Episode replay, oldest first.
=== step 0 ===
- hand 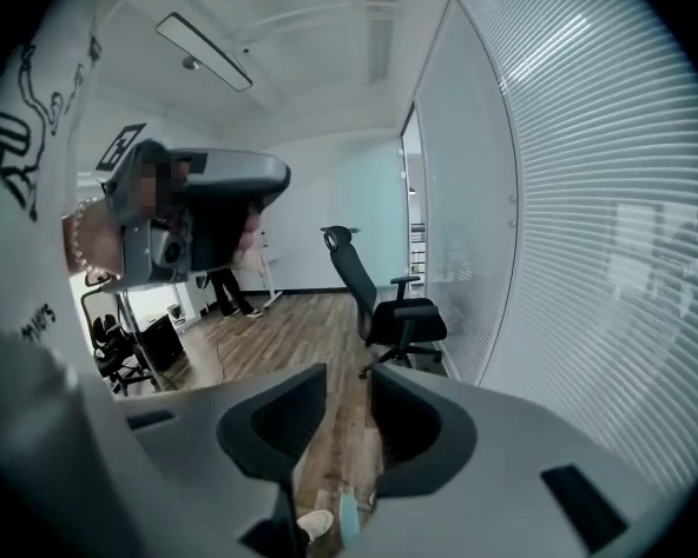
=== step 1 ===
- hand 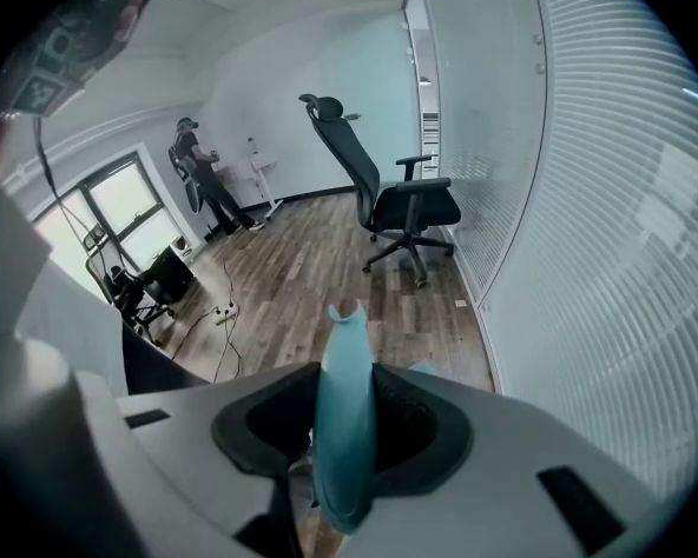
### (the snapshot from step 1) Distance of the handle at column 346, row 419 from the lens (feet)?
0.2 feet

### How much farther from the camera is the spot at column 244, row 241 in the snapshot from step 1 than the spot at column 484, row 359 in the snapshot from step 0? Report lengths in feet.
4.5 feet

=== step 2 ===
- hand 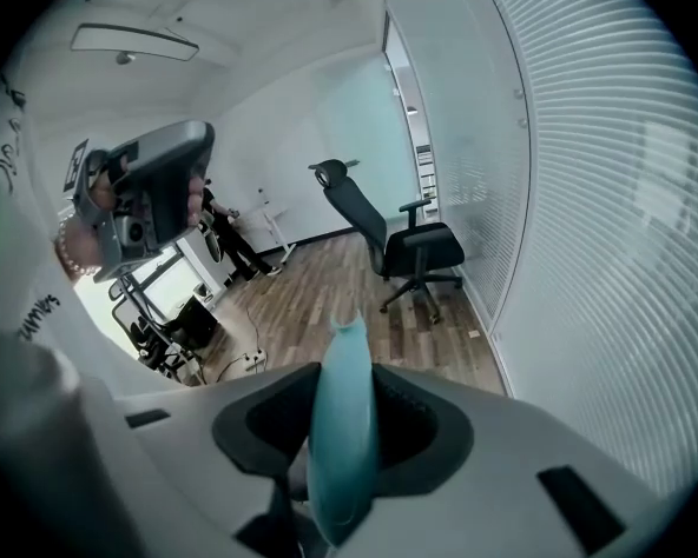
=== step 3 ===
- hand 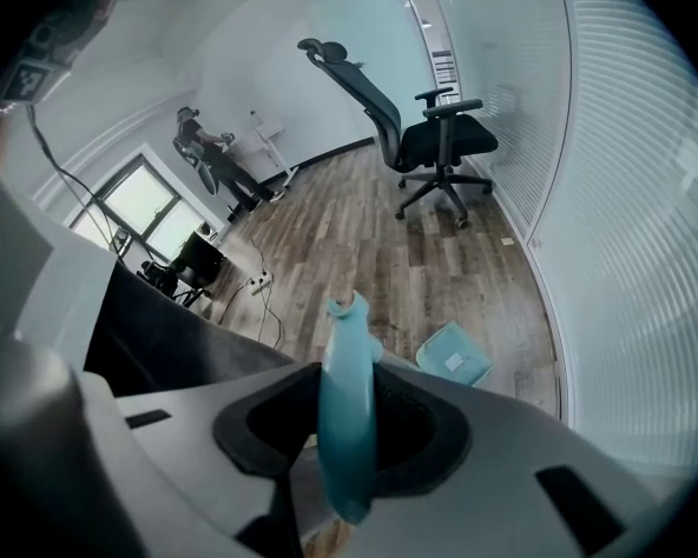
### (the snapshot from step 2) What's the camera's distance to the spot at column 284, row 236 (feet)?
10.2 feet

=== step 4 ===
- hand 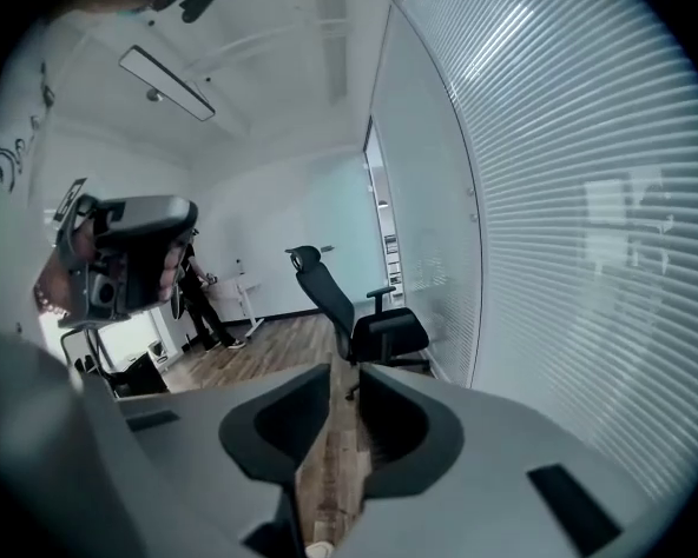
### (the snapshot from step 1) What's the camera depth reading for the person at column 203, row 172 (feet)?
5.5 feet

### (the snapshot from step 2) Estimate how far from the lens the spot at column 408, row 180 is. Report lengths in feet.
7.5 feet

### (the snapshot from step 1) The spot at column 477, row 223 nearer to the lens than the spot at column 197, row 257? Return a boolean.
true

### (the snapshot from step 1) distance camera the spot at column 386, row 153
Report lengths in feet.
6.9 feet

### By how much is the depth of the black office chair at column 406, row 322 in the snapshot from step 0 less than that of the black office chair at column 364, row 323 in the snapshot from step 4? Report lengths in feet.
1.4 feet

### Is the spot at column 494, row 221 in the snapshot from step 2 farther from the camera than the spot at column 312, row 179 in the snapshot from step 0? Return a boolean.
false

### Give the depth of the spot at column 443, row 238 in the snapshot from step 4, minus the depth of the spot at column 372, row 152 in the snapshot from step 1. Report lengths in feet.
-4.0 feet

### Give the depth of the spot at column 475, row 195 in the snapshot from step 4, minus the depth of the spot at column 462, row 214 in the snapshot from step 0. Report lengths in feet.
-1.3 feet

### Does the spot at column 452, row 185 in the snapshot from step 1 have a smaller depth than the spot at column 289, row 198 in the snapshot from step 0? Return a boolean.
true

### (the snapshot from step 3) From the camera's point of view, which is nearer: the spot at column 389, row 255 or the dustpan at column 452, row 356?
the dustpan at column 452, row 356

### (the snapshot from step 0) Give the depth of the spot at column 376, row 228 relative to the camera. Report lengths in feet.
8.7 feet

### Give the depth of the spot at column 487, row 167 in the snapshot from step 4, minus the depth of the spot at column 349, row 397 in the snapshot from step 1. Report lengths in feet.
1.2 feet

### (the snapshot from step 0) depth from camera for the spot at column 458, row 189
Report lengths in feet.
3.2 feet

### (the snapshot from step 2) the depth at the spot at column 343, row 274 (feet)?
6.6 feet

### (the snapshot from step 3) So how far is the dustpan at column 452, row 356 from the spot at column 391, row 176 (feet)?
5.2 feet

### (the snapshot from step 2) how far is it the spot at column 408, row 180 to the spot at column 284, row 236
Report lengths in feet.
7.5 feet

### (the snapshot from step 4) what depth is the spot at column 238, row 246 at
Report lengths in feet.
8.8 feet

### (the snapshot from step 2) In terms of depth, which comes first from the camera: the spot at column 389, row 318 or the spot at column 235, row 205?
the spot at column 389, row 318

